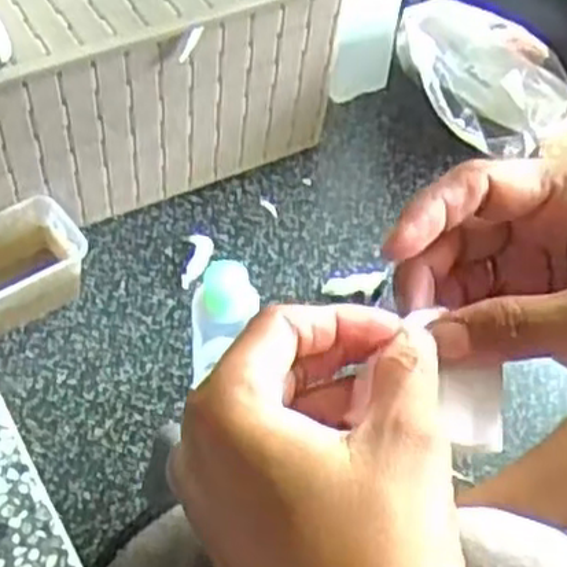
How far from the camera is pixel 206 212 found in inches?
31.23

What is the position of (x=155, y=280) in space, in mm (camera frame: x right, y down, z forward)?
(-105, -2, 742)

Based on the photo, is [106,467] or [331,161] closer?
[106,467]

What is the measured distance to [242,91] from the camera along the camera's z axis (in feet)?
2.481

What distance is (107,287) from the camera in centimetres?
73.1

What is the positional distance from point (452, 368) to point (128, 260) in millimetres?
475

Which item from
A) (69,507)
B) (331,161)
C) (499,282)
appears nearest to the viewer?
(499,282)

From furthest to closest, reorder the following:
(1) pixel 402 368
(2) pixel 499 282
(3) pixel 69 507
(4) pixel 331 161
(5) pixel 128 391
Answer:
(4) pixel 331 161 → (5) pixel 128 391 → (3) pixel 69 507 → (2) pixel 499 282 → (1) pixel 402 368

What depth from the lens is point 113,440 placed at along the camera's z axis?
2.097ft

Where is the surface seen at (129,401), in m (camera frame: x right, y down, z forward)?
(-0.114, 0.088, 0.663)

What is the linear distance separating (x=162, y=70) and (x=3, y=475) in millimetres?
372

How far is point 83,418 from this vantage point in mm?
649

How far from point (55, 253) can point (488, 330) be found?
496mm

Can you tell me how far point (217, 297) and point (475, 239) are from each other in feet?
0.812

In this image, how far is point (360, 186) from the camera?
0.829 meters

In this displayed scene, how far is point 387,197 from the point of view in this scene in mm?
824

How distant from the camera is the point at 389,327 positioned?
310 millimetres

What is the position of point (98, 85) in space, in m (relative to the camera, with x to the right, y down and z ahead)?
(-0.137, -0.146, 0.666)

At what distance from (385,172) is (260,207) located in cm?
12.4

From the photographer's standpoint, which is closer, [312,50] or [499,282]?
[499,282]

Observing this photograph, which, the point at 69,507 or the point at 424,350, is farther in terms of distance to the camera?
the point at 69,507

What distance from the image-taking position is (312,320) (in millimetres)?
298

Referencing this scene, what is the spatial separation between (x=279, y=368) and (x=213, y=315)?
0.978ft
